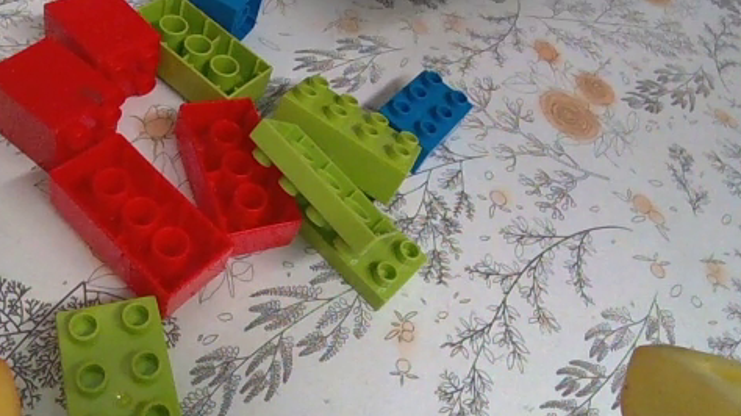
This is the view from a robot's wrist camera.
[request] If a vertical line through the gripper splits the frame and I delete the piece lacking the red plastic lego brick located at 136,221, is it the right or left piece that gets deleted?
[A] right
[B] left
[reply] A
[request] To hold on to the red plastic lego brick located at 136,221 for as long as possible while panning, which way should the camera go, left or right?
[A] right
[B] left
[reply] B
[request] Suppose the floral table cover located at 608,207 gets nudged to the right in the picture; would it end up more centred?
[A] no
[B] yes
[reply] A
